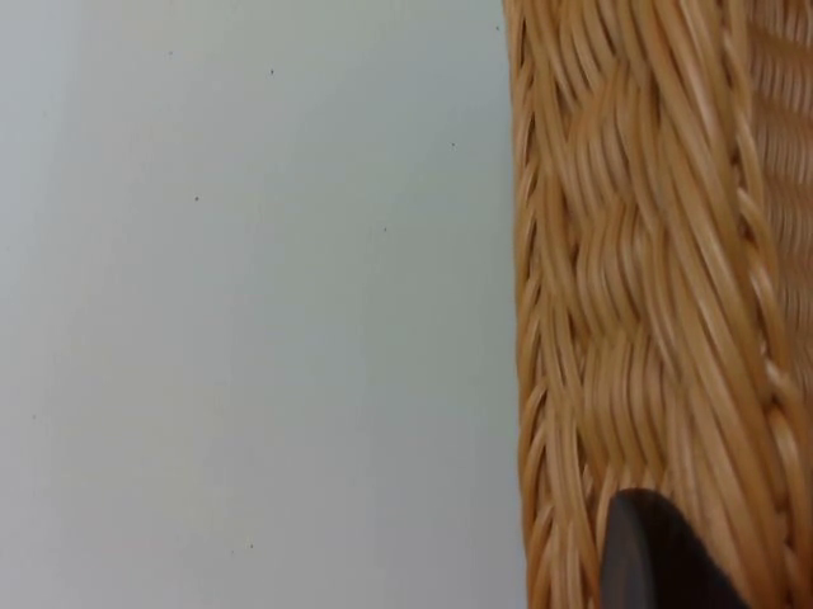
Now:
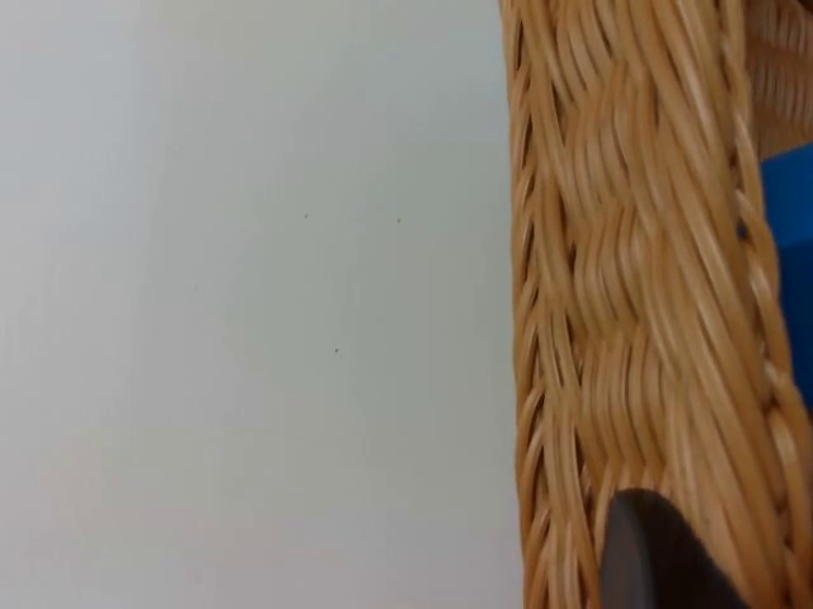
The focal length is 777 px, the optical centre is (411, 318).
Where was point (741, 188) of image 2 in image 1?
moved
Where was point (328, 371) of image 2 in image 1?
[187, 228]
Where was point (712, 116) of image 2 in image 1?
moved
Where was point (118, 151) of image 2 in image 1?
out of view
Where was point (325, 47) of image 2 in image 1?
out of view
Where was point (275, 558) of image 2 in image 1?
[121, 410]
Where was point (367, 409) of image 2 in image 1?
[228, 270]
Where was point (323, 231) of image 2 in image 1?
[187, 84]
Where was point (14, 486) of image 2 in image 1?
out of view
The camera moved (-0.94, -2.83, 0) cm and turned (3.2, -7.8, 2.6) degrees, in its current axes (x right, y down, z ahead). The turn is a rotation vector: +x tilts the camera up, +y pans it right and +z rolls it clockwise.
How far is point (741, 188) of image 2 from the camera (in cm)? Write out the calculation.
In image 1: it moved, so can't triangulate
Estimated depth ≈ 11.7 cm
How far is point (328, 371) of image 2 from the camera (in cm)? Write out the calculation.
In image 1: (187, 228)
Lens distortion: small
Corrected for the turn = (187, 228) rotated by (-3.2, 7.8, -2.6) degrees = (296, 281)
Shift in y = 281 - 371 = -90 px
Pixels from centre = 281 - 318 = -37 px
Depth = (focal length · move down - pixels from centre · move ahead) / shift = (777 · (-2.83) - (-37) · 0) / (-90) = (-2198.91 - 0) / (-90) = -2198.91 / (-90) = 24.4 cm
